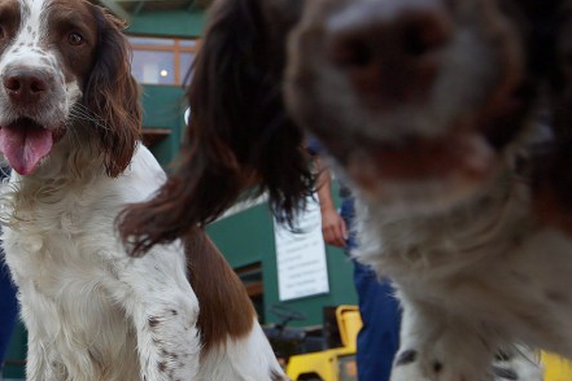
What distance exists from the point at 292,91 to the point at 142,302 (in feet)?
4.09

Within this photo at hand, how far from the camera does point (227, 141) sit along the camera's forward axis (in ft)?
4.70

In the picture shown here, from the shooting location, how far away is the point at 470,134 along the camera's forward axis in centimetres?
93

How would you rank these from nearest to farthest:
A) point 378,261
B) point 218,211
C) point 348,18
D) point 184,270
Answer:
point 348,18
point 378,261
point 218,211
point 184,270

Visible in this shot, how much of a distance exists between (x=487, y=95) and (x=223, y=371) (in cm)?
165

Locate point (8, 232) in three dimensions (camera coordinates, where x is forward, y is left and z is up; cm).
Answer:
(232, 92, -14)

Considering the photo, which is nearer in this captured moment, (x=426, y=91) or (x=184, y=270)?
(x=426, y=91)

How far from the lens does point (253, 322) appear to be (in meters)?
2.54

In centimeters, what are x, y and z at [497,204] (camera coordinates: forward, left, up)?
(107, -30, -2)

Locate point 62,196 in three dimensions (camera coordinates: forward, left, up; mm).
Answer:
(2290, 724, -19)

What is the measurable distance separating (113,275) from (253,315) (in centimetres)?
60

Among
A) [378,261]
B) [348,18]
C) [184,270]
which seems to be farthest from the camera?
[184,270]

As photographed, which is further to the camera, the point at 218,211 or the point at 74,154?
the point at 74,154

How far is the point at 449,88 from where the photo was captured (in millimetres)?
866

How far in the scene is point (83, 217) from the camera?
2.24m

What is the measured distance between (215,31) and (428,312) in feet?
2.22

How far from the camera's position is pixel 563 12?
104cm

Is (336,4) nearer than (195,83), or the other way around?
(336,4)

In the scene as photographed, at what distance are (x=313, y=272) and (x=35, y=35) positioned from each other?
466 inches

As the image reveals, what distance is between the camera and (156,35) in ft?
63.6

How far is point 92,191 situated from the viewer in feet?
7.58

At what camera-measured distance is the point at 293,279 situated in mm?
14560

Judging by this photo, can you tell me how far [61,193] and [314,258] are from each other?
11.9 meters
